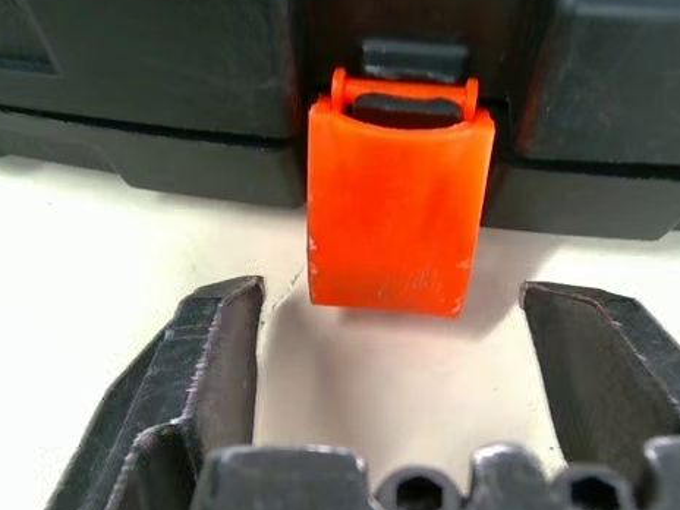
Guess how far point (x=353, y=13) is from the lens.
80 mm

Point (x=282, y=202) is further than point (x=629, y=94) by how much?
41 mm

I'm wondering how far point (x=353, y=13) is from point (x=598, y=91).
34 mm

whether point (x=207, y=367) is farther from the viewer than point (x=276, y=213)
Nope

